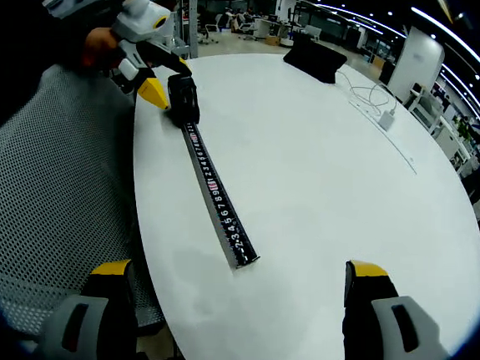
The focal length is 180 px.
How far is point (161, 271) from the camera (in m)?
0.166
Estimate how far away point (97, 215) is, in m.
0.162
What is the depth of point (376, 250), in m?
0.182
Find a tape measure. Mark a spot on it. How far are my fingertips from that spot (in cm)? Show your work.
Where the fingertips would meet: at (239, 261), depth ≈ 12.5 cm
Tape measure: at (234, 239), depth ≈ 18.1 cm
Ahead = object depth − fingertip depth = 18.1 − 12.5 = 5.6 cm
Right of the fingertips ≈ -0.4 cm
Down from the fingertips ≈ 0.0 cm
Distance = √(ahead² + right² + down²) = √(5.6² + (-0.4)² + 0.0²) = 5.6 cm
